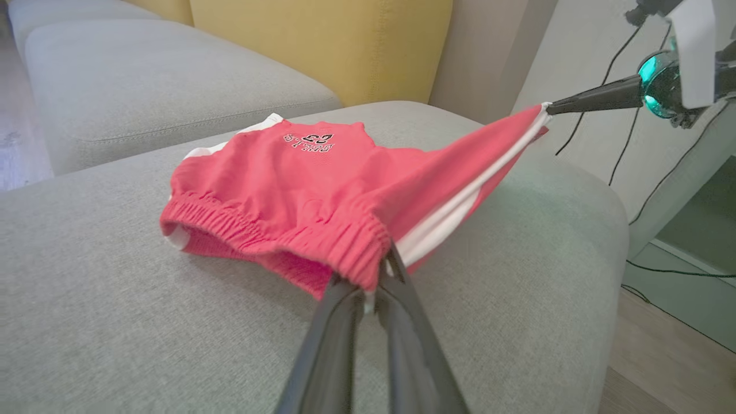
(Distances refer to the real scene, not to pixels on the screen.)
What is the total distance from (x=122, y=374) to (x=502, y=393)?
21.7 centimetres

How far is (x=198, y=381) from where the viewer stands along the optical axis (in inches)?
5.63

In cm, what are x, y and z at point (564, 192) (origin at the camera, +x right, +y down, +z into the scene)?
(27.8, -3.8, 39.0)

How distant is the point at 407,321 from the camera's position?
0.07m

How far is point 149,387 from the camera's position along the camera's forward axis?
0.448 feet

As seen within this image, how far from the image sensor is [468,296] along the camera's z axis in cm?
21.8

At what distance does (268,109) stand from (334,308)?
1.919 ft

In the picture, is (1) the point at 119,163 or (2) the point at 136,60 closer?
(1) the point at 119,163

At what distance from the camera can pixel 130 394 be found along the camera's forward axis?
13.3cm

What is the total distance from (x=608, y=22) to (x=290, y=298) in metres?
1.11

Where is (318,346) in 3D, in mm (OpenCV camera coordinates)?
(-11, 28, 62)

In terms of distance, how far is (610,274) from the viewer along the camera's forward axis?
295mm

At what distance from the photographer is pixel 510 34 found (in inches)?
28.04

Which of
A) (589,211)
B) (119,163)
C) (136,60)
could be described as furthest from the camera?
(136,60)

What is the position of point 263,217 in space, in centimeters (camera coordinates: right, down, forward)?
(-6.6, -0.2, 17.7)

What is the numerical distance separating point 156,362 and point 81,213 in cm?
16.3

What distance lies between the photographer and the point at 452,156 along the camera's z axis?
16.7 centimetres

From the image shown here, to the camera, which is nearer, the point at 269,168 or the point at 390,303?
the point at 390,303

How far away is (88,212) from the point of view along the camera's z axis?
0.22m

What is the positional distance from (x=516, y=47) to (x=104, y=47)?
1.05 m

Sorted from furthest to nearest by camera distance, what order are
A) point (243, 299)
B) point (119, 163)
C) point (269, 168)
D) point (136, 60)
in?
1. point (136, 60)
2. point (119, 163)
3. point (269, 168)
4. point (243, 299)

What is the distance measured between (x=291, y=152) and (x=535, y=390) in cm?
29.2

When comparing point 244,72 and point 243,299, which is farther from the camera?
point 244,72
